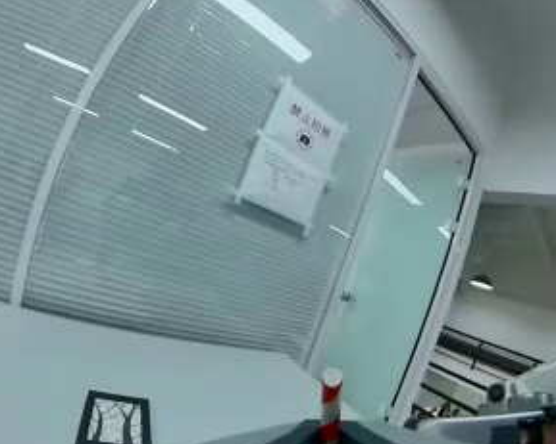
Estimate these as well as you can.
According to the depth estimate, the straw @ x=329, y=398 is eight centimetres from the camera.
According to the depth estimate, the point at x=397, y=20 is one hundred twenty-nine centimetres from the camera.
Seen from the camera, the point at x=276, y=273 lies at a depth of one hundred ten centimetres.
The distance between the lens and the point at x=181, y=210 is ninety-two centimetres.
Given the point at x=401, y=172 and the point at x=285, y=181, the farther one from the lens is the point at x=401, y=172.
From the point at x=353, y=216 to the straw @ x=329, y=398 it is one hundred twenty-three centimetres.
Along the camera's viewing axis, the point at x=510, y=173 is one hundred seventy-five centimetres out.
